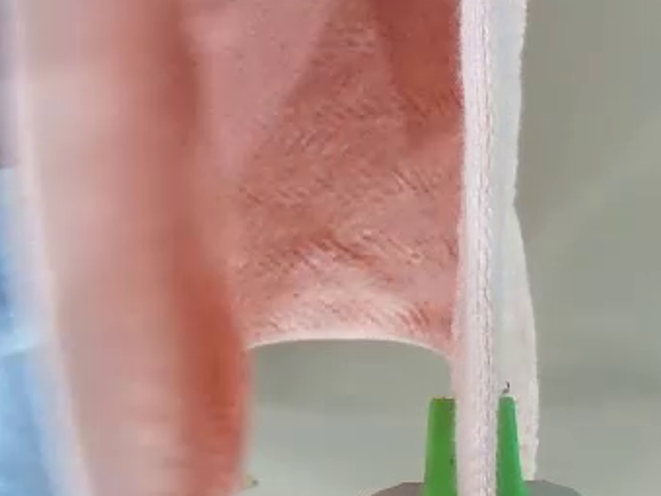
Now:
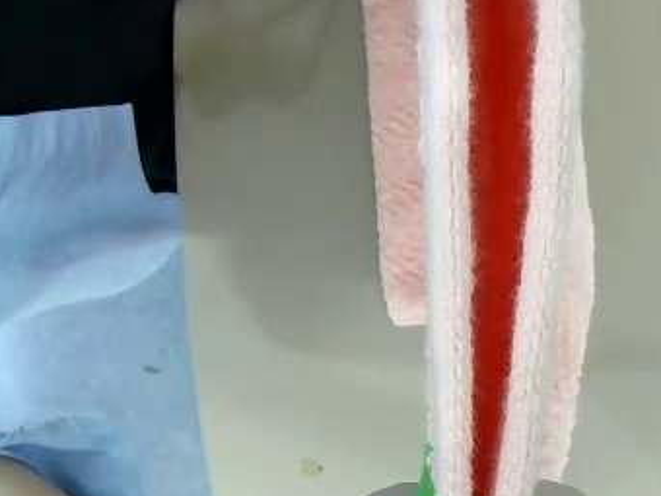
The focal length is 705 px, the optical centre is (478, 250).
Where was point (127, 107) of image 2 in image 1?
hidden
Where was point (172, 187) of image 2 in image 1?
hidden
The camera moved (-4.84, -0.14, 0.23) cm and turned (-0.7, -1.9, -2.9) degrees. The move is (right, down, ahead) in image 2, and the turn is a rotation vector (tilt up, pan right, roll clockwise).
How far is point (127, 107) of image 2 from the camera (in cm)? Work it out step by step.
In image 1: hidden, so can't triangulate
Estimated depth ≈ 45.1 cm
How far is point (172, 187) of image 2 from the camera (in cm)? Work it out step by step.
In image 1: hidden, so can't triangulate
Estimated depth ≈ 51.9 cm
